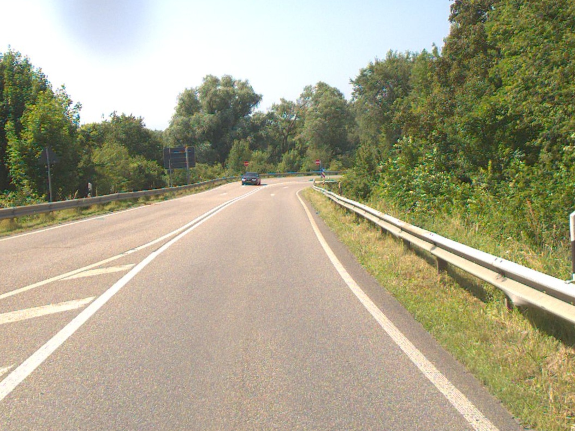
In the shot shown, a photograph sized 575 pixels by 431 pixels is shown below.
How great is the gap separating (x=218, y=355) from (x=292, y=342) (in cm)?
97

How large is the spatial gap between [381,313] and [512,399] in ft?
13.1

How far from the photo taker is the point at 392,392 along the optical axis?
6587 mm

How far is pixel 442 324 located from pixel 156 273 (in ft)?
21.0

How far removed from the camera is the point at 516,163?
31641 millimetres

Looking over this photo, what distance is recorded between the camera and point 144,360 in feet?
24.8

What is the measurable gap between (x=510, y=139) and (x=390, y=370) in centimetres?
2900

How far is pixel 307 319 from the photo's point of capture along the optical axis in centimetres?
993

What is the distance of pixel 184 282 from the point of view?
43.3 feet

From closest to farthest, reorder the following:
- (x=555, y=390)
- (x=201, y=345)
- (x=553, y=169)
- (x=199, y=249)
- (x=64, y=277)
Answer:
(x=555, y=390)
(x=201, y=345)
(x=64, y=277)
(x=199, y=249)
(x=553, y=169)

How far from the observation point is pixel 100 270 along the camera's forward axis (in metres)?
14.6

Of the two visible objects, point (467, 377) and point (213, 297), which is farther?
point (213, 297)

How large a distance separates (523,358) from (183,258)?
1055 centimetres

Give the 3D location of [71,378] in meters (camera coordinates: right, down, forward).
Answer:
(-1.66, 1.19, 6.79)

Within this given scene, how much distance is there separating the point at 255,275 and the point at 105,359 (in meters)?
6.68

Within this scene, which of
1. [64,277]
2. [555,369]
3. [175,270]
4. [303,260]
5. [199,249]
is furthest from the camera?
[199,249]

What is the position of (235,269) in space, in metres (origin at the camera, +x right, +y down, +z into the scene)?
(-0.88, 0.87, 14.94)

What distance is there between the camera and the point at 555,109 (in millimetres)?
27851

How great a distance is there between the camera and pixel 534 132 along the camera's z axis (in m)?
32.9

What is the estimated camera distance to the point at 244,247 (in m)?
19.7

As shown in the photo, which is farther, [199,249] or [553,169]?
[553,169]

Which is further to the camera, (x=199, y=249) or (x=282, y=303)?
(x=199, y=249)

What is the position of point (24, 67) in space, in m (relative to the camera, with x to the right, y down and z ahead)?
(-16.37, -8.78, 54.13)
